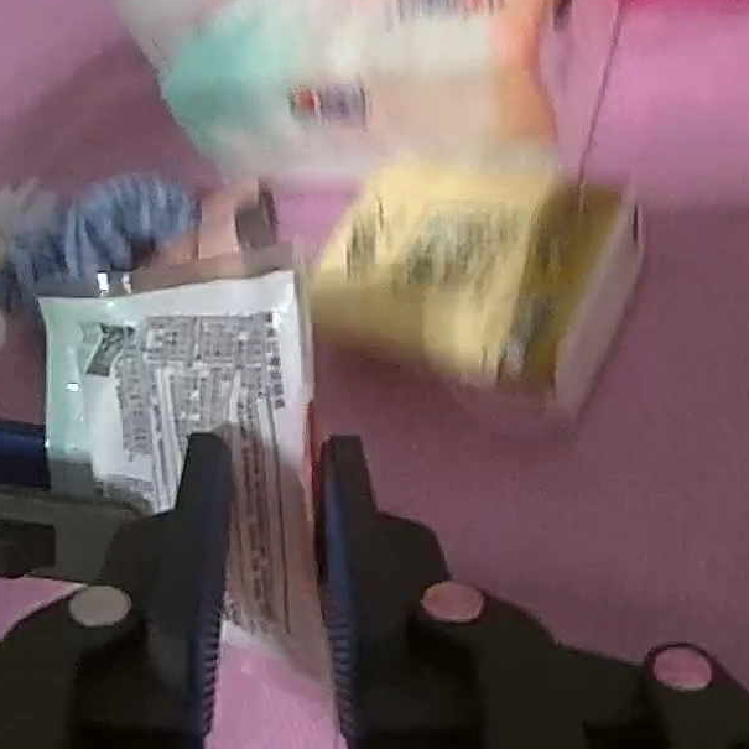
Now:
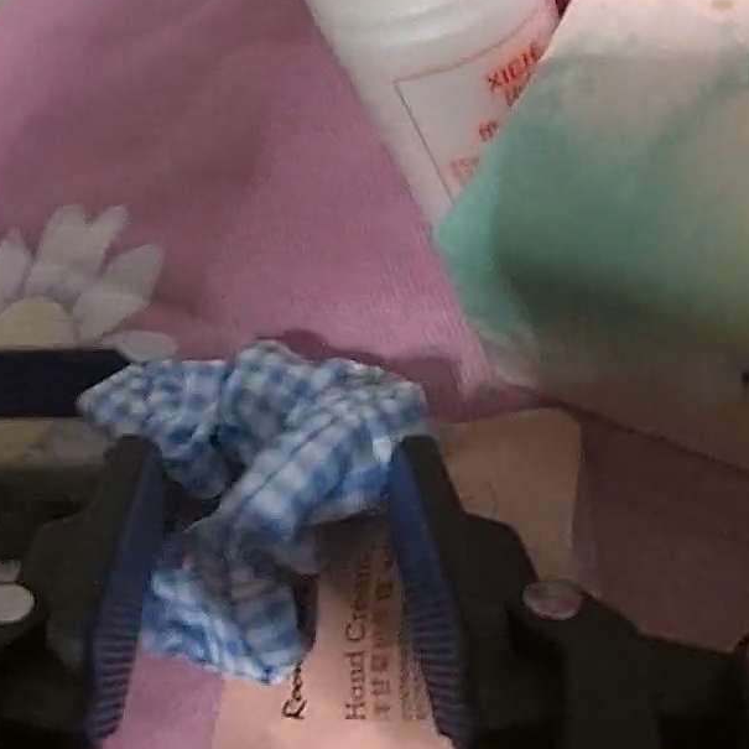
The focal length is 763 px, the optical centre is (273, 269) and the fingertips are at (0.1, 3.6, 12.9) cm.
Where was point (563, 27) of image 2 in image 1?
out of view
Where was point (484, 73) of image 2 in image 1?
[195, 24]
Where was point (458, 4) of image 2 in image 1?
out of view
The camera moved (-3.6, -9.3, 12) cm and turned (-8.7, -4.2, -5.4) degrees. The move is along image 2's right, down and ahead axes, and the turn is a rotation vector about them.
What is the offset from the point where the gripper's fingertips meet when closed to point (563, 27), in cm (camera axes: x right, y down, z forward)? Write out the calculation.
Match in image 1: out of view, so can't triangulate
Depth by eye ≈ 12.4 cm
Right of the camera ≈ 5.2 cm
Down from the camera ≈ -4.3 cm
Offset = (right, down, depth) − fingertips = (5.2, -4.3, 12.4) − (0.1, 3.6, 12.9) = (5.1, -7.9, -0.5) cm
Between the fingers? no
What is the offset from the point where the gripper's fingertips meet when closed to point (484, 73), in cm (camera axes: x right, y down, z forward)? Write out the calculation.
Match in image 1: (195, 24)
Lens distortion: small
Without the rotation = (195, 24) rotated by (8.7, 4.2, 5.4) degrees = (278, -114)
Shift in x = 278 − 484 = -206 px
Pixels from centre = 278 − 273 = 5 px
Depth = (focal length × move right − pixels from centre × move ahead) ÷ shift = (763 × (-3.6) − 5 × 12) ÷ (-206) = (-2746.8 − 60) ÷ (-206) = -2806.8 ÷ (-206) = 13.6 cm
Right of the camera ≈ 4.0 cm
Down from the camera ≈ -3.7 cm
Offset = (right, down, depth) − fingertips = (4.0, -3.7, 13.6) − (0.1, 3.6, 12.9) = (3.9, -7.3, 0.7) cm
Between the fingers? no
